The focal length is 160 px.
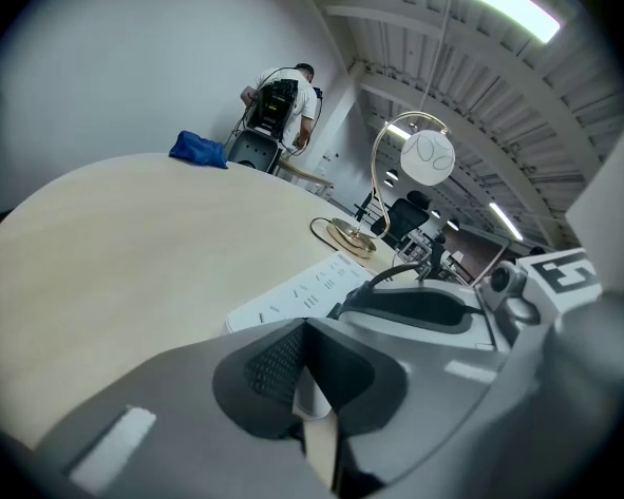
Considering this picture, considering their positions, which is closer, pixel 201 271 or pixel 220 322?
pixel 220 322

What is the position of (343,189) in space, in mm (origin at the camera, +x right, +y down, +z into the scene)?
(915, -1730, 4364)

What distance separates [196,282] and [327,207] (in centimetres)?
59.1

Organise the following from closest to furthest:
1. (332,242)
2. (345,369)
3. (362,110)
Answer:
1. (345,369)
2. (332,242)
3. (362,110)

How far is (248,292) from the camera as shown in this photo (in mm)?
146

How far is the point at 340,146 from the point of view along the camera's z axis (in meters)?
3.198

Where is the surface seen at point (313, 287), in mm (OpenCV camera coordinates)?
(1, 38, 155)

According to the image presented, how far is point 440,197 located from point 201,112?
5.525 m

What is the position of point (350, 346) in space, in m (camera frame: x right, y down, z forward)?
(0.019, 0.048, 0.072)

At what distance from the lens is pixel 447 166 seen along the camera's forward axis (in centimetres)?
25.5

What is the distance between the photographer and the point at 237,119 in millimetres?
1279

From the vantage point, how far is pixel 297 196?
545 millimetres

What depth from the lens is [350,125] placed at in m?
2.901

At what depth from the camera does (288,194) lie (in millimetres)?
508

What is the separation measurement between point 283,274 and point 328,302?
0.230 feet

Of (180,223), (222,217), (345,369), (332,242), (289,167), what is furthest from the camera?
(289,167)

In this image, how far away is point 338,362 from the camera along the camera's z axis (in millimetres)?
75

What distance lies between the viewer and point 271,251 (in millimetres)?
217

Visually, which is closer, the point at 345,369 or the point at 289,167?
the point at 345,369

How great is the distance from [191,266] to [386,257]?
51.6 cm

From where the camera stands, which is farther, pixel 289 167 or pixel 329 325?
pixel 289 167

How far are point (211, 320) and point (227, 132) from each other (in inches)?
75.88

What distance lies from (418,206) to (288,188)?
142.5cm
